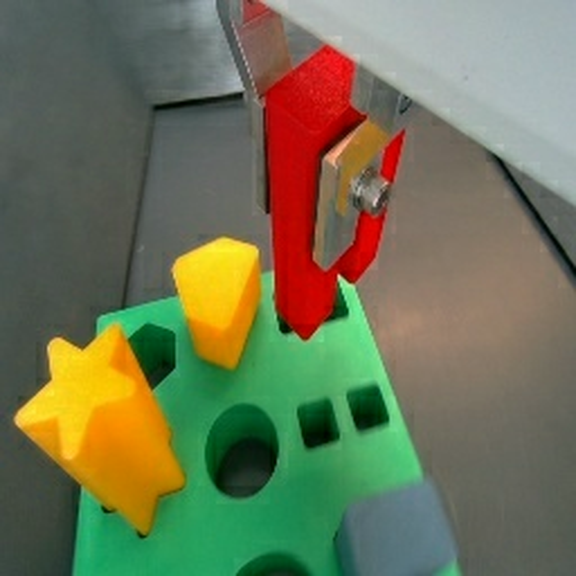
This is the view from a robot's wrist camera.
How wide is the block seen at (217, 282), so I know how far to open the claw? Roughly is fine. Answer in a sentence.
The real width of the block seen at (217, 282) is roughly 6 centimeters.
